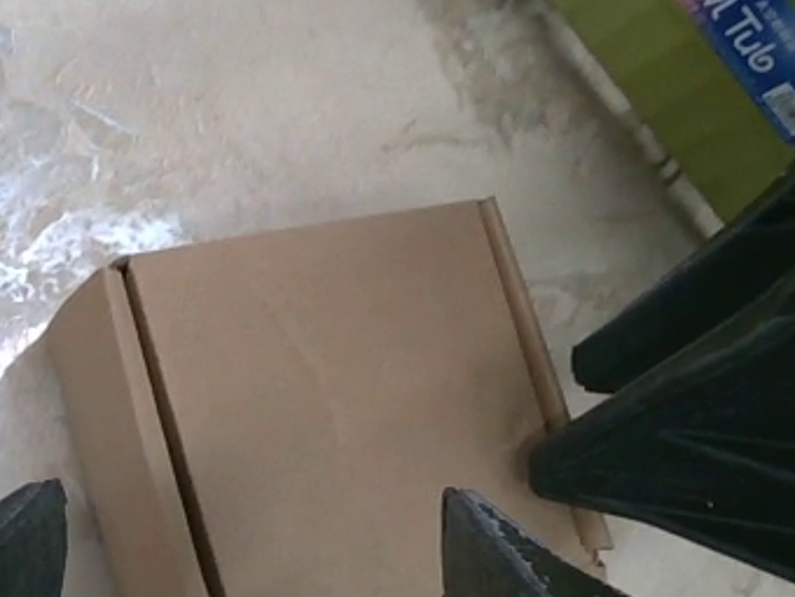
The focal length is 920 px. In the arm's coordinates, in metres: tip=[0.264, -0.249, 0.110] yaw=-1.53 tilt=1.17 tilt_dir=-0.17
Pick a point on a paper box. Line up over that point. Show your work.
Paper box: pixel (333, 422)
Going straight down, the gripper lands at: (156, 532)
Error right in the image ≈ 0.038 m
Error up in the image ≈ 0.025 m
Image right, in the arm's axes = (cos(yaw), sin(yaw)) = (cos(-1.53), sin(-1.53)) = (0.041, -0.999)
Image up, in the arm's axes = (-sin(yaw), cos(yaw)) = (0.999, 0.041)
Move = error right × image right + error up × image up = 0.038 × (0.041, -0.999) + 0.025 × (0.999, 0.041) = (0.027, -0.037) m
Goal = tip + move = (0.264, -0.249) + (0.027, -0.037) = (0.291, -0.286) m
Distance to move = √(0.027² + (-0.037)²) = 0.046 m
Lined up to begin with (within 0.02 m)? 0.046 ≥ 0.02, so no
